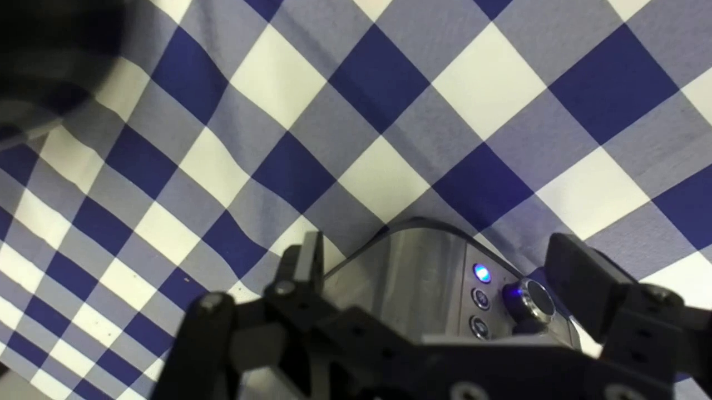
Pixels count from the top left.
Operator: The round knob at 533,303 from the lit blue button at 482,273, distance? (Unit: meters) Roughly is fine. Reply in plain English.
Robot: Straight-line distance, the round knob at 533,303 to the lit blue button at 482,273: 0.03 meters.
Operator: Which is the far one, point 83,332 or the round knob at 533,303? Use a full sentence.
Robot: From the camera's viewpoint, the farther of point 83,332 and the round knob at 533,303 is point 83,332.
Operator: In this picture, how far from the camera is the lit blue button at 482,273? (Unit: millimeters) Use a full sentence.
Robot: The lit blue button at 482,273 appears at a camera distance of 228 millimeters.
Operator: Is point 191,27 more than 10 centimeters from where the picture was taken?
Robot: Yes
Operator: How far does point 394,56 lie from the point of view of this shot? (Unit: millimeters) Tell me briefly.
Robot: From the lens, point 394,56 is about 224 millimeters away.
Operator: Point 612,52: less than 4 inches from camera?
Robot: No
